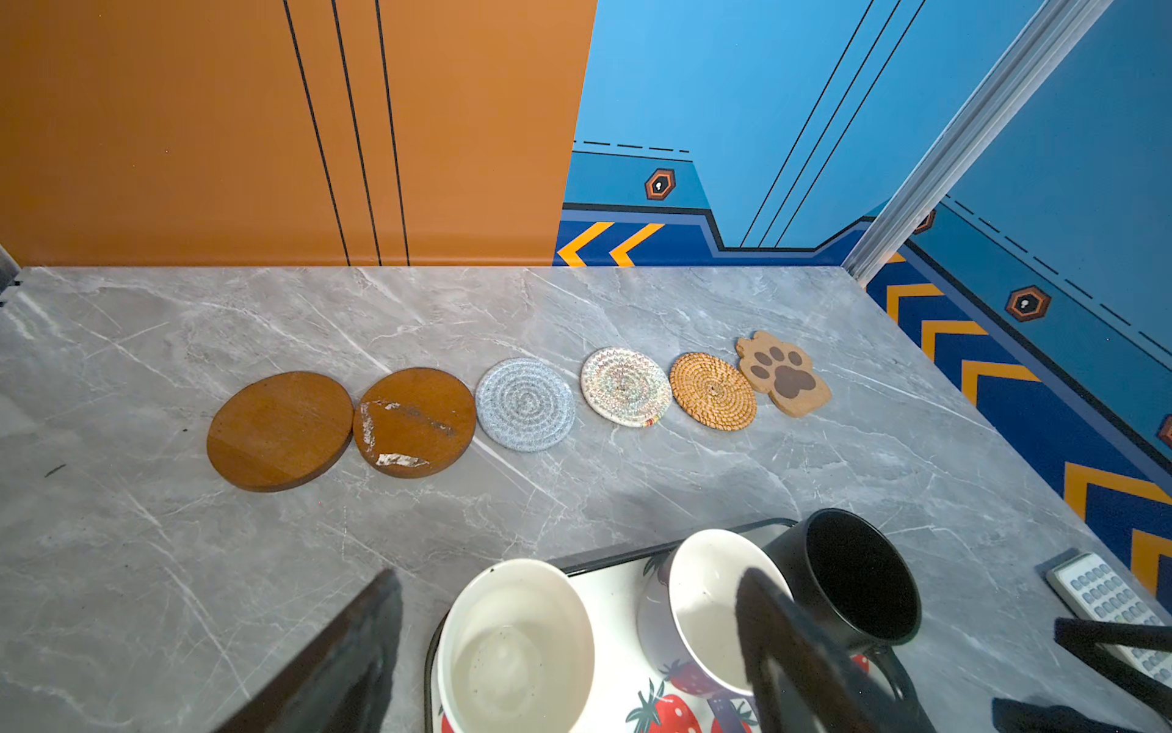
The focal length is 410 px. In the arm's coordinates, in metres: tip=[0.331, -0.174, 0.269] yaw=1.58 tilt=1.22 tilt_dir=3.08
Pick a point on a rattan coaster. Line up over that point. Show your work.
Rattan coaster: at (714, 393)
Going straight down, the gripper lands at: (490, 710)
Offset right in the image ≈ 0.228 m
Offset up in the image ≈ 0.279 m
Image right, in the arm's axes = (cos(yaw), sin(yaw)) = (cos(1.58), sin(1.58)) = (-0.009, 1.000)
Image up, in the arm's axes = (-sin(yaw), cos(yaw)) = (-1.000, -0.009)
Move = offset right * image right + offset up * image up = 0.228 * (-0.009, 1.000) + 0.279 * (-1.000, -0.009) = (-0.281, 0.225) m
New position = tip + move = (0.331, -0.174) + (-0.281, 0.225) = (0.050, 0.051) m
Distance to move = sqrt((-0.281)^2 + 0.225^2) = 0.360 m
Lined up already (within 0.02 m)? 0.360 >= 0.02, so no
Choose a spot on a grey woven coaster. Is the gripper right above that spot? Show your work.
Grey woven coaster: at (522, 393)
Going straight down, the gripper lands at: (490, 710)
Offset right in the image ≈ 0.001 m
Offset up in the image ≈ 0.246 m
Image right, in the arm's axes = (cos(yaw), sin(yaw)) = (cos(1.58), sin(1.58)) = (-0.009, 1.000)
Image up, in the arm's axes = (-sin(yaw), cos(yaw)) = (-1.000, -0.009)
Move = offset right * image right + offset up * image up = 0.001 * (-0.009, 1.000) + 0.246 * (-1.000, -0.009) = (-0.246, -0.001) m
New position = tip + move = (0.331, -0.174) + (-0.246, -0.001) = (0.085, -0.175) m
Distance to move = sqrt((-0.246)^2 + (-0.001)^2) = 0.246 m
Lined up (within 0.02 m)? 0.246 >= 0.02, so no
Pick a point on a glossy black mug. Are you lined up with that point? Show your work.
Glossy black mug: at (844, 568)
Going straight down, the gripper lands at: (490, 710)
Offset right in the image ≈ 0.265 m
Offset up in the image ≈ 0.081 m
Image right, in the arm's axes = (cos(yaw), sin(yaw)) = (cos(1.58), sin(1.58)) = (-0.009, 1.000)
Image up, in the arm's axes = (-sin(yaw), cos(yaw)) = (-1.000, -0.009)
Move = offset right * image right + offset up * image up = 0.265 * (-0.009, 1.000) + 0.081 * (-1.000, -0.009) = (-0.083, 0.264) m
New position = tip + move = (0.331, -0.174) + (-0.083, 0.264) = (0.248, 0.090) m
Distance to move = sqrt((-0.083)^2 + 0.264^2) = 0.277 m
Lined up (within 0.02 m)? 0.277 >= 0.02, so no
